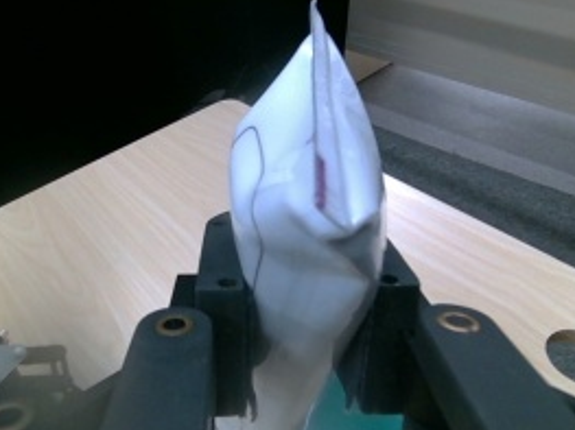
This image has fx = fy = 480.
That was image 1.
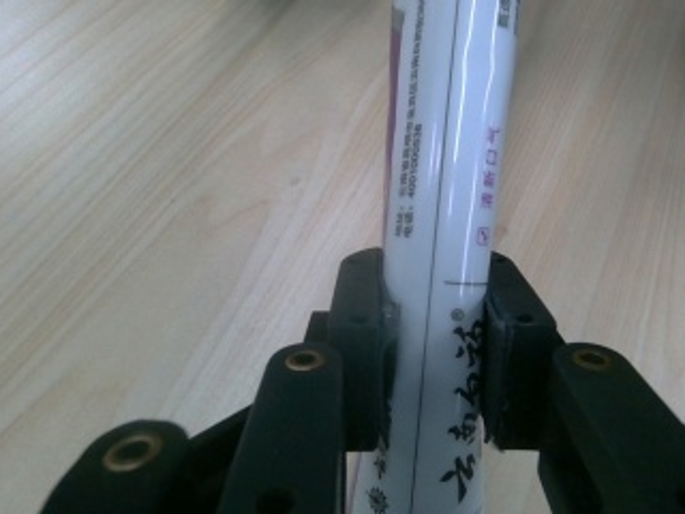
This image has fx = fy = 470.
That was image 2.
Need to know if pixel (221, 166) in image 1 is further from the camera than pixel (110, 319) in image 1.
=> Yes.
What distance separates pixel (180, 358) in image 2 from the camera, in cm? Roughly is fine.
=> 16
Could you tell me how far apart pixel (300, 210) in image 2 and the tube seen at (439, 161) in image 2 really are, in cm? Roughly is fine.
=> 11
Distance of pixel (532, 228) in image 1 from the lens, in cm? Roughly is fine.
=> 145
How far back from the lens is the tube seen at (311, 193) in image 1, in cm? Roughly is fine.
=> 7
